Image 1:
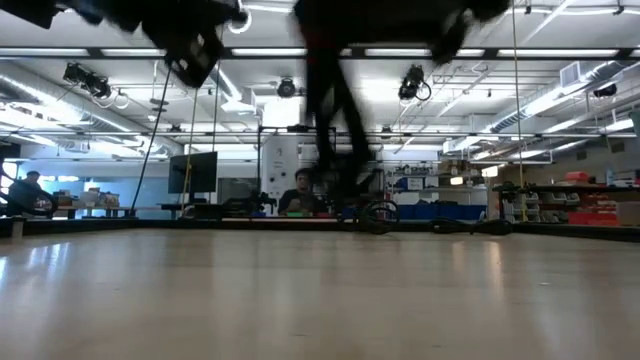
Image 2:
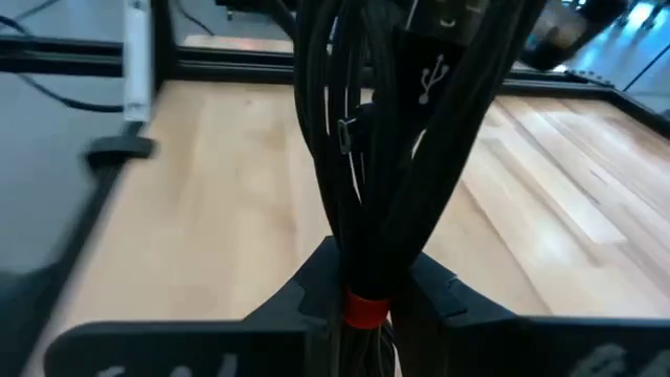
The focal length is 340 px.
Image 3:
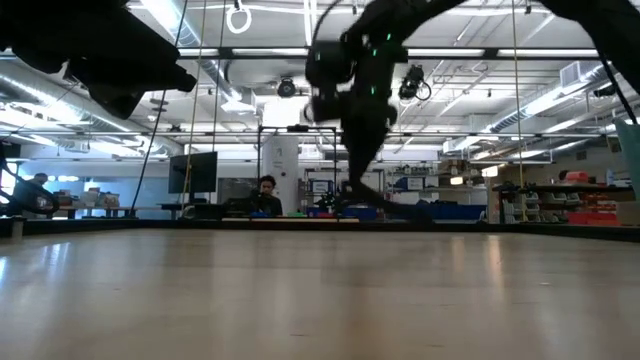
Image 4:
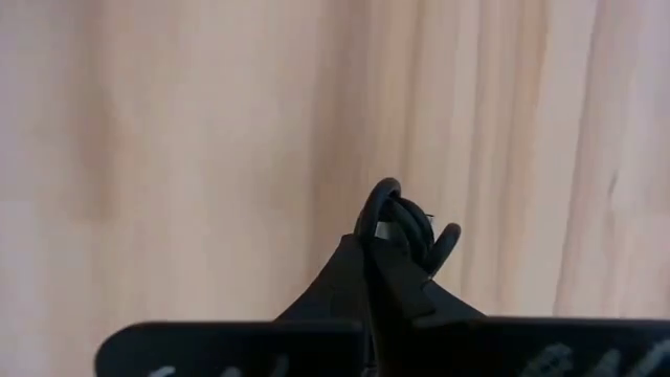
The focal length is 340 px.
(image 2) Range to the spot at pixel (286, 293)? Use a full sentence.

The spot at pixel (286, 293) is at a depth of 2.6 inches.

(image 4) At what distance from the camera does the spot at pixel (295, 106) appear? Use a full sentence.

The scene depth at the spot at pixel (295, 106) is 7.2 inches.

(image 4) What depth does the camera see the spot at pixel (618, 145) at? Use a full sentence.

The spot at pixel (618, 145) lies at roughly 7.2 inches from the camera.

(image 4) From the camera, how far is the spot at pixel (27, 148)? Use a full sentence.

The spot at pixel (27, 148) lies at roughly 7.5 inches from the camera.

